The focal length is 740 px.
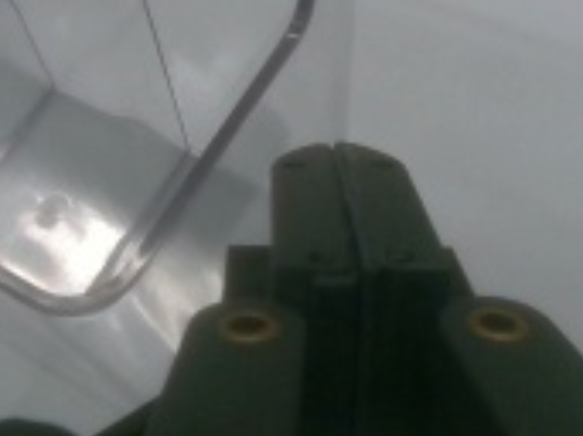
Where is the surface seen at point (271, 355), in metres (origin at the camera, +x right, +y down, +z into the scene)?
(-0.002, 0.012, 0.067)

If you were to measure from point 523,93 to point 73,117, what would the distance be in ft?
0.378

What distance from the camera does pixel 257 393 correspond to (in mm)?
63

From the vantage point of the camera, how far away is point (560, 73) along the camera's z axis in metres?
0.189

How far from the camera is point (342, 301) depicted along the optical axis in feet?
0.257

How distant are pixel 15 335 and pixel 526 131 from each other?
12.9 cm

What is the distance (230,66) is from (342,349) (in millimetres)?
129

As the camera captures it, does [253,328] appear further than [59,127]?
No

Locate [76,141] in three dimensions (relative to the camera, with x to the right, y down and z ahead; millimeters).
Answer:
(-55, -20, 186)

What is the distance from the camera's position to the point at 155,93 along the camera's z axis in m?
0.191

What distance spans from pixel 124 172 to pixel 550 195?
3.99 inches

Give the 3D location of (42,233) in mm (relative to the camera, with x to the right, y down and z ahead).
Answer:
(-59, 4, 175)

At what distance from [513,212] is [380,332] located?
103mm

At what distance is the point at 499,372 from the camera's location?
2.58 inches

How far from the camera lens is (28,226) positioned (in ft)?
0.575

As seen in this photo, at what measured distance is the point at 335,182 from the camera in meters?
0.097

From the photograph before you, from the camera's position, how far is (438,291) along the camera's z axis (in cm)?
7.9

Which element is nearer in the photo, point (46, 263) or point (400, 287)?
point (400, 287)

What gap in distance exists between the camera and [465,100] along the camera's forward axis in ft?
0.613

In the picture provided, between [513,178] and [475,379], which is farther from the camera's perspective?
[513,178]

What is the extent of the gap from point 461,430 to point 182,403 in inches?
0.99
